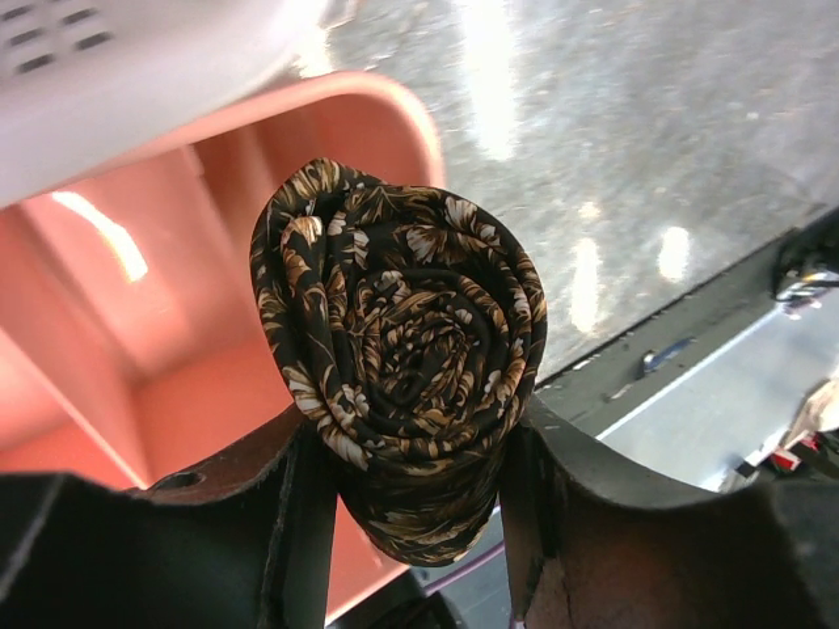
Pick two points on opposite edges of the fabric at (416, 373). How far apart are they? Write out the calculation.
Physical span ≈ 5.2 cm
Endpoints: (265, 332), (525, 403)
Span in pixels = √((525 − 265)² + (403 − 332)²) = 270 px
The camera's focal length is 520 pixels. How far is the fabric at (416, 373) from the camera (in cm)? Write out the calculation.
Distance = focal length × physical span ÷ span in pixels = 520 × 5.2 ÷ 270 = 10.0 cm
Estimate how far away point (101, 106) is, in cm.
8.6
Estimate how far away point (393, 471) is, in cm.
7.8
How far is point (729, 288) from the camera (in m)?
0.508
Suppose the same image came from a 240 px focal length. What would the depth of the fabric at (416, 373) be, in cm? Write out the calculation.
Distance = focal length × physical span ÷ span in pixels = 240 × 5.2 ÷ 270 = 4.6 cm
